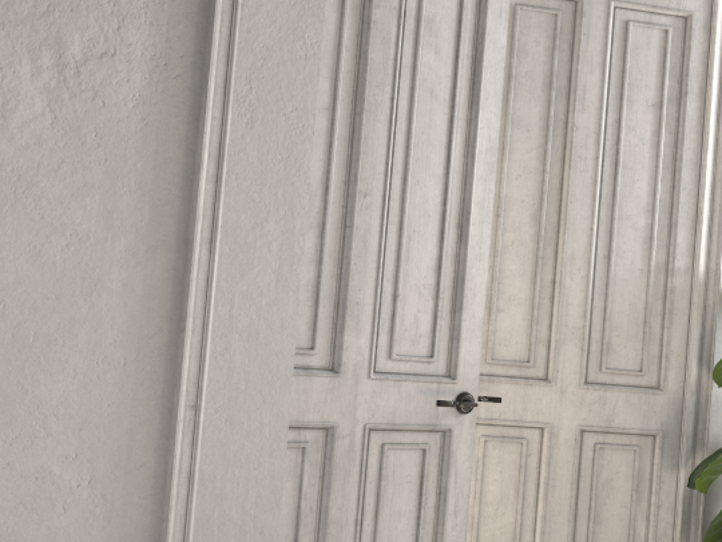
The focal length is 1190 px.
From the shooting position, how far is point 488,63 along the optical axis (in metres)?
4.36

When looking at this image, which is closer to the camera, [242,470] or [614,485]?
[242,470]

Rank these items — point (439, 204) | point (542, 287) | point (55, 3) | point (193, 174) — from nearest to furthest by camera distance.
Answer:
point (55, 3) → point (193, 174) → point (439, 204) → point (542, 287)

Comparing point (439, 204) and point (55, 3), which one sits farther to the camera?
point (439, 204)

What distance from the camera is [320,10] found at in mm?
3966

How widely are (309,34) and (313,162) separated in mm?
422

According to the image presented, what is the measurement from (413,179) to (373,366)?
2.21ft

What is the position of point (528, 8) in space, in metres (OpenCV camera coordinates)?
(0.69, -1.08, 4.86)

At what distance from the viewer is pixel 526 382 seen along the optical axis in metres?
4.79

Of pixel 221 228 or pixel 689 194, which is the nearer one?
pixel 221 228

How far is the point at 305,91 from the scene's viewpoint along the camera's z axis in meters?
3.94

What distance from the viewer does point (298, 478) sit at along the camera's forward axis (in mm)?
3978

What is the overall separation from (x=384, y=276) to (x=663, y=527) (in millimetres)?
1734

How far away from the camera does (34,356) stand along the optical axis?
3.48 metres

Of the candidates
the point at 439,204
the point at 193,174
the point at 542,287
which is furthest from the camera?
the point at 542,287

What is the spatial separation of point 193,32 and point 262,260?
744mm

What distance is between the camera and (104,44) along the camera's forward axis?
11.8 feet

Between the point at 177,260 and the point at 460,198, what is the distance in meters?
1.14

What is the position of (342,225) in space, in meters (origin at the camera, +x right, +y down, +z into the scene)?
(-0.06, -0.15, 4.06)

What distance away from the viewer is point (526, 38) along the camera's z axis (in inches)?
192

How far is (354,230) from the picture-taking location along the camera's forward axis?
13.3 feet

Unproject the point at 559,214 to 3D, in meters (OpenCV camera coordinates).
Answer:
(0.82, -0.23, 4.86)

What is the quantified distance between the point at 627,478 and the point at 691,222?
111cm
